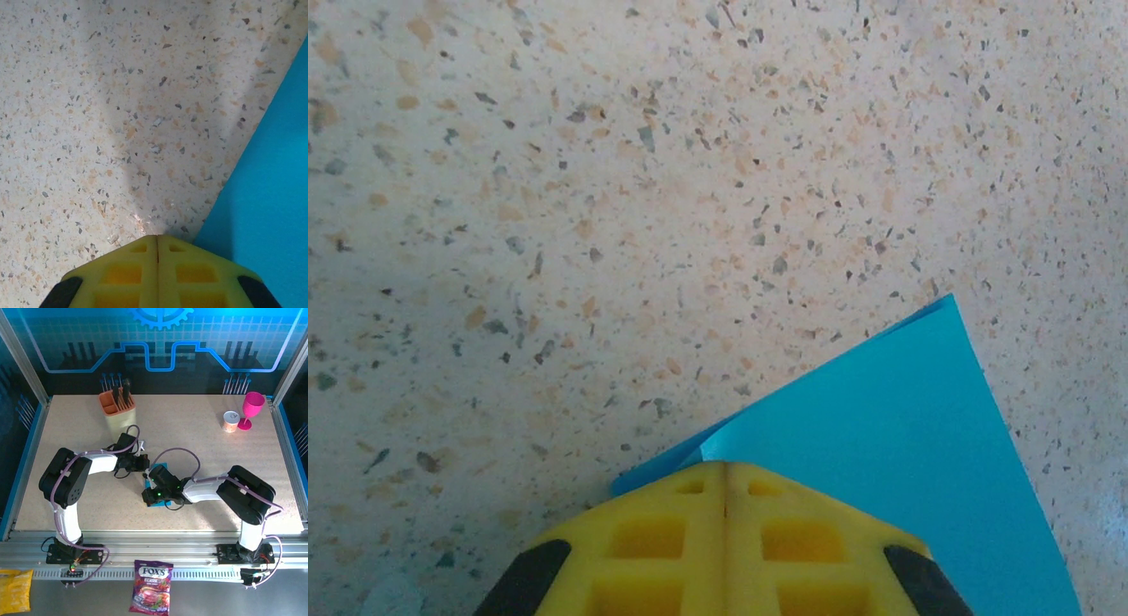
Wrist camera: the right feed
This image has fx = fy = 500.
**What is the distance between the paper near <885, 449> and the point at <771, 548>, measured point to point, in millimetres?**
54 mm

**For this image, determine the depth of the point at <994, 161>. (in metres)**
0.137 m

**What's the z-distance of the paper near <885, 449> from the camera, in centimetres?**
11.7 cm

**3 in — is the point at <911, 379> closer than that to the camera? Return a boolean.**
false

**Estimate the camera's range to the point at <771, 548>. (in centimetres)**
7.3 cm

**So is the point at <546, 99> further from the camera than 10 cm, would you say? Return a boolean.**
false

